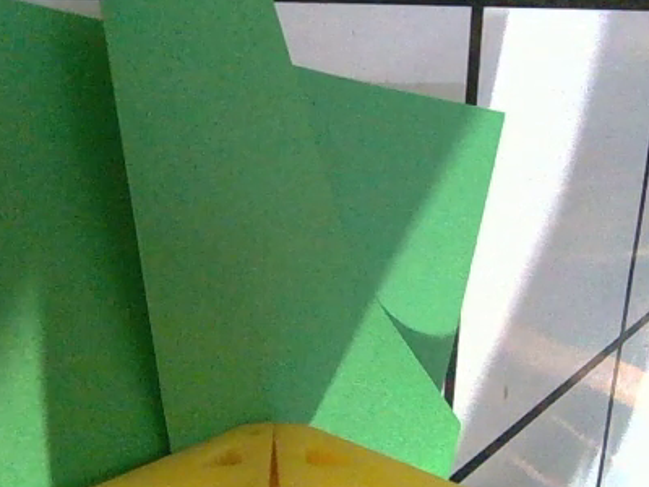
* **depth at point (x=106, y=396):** 72 mm
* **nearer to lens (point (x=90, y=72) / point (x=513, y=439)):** point (x=90, y=72)
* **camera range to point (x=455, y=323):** 124 mm
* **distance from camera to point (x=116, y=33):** 60 mm
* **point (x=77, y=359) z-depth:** 68 mm
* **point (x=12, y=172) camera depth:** 58 mm
